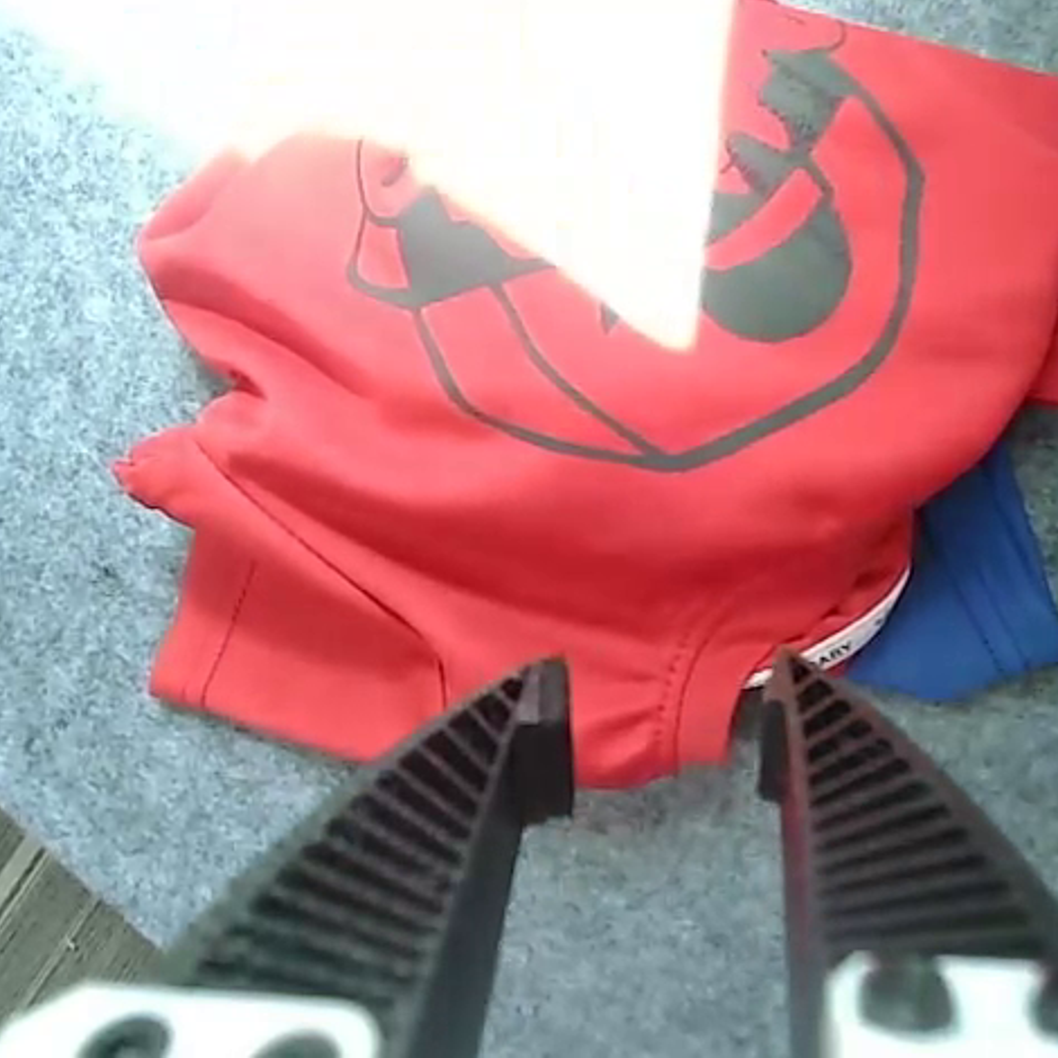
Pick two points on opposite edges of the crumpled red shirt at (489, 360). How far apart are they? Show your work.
Real span ≈ 20.8 cm
Opposite edges: (169, 320), (1004, 425)
Span in pixels = √((1004 − 169)² + (425 − 320)²) = 842 px
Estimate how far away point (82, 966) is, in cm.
103.4
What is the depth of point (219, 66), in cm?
30.3
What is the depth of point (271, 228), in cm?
24.7
